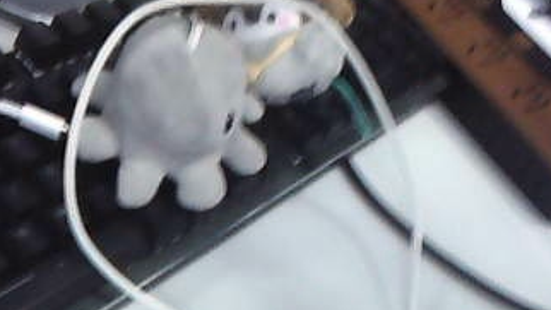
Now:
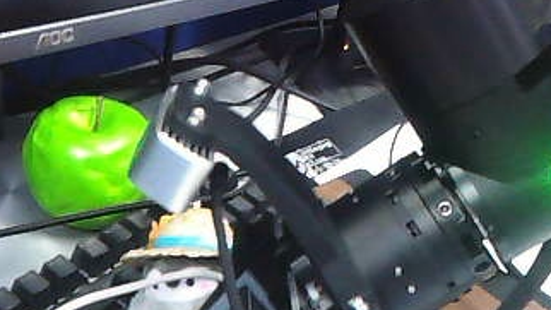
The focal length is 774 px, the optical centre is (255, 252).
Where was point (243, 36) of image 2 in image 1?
out of view
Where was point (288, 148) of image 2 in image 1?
out of view
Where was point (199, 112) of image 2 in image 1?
out of view
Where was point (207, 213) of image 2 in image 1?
out of view
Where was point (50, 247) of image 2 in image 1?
out of view
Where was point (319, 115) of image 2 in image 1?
out of view
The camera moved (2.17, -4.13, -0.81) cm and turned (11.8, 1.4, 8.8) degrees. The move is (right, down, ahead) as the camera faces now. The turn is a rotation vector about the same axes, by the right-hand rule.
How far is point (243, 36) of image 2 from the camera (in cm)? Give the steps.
In image 1: out of view, so can't triangulate
Depth ≈ 79.5 cm
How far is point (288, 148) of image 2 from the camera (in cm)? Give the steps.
In image 1: out of view, so can't triangulate
Depth ≈ 64.3 cm
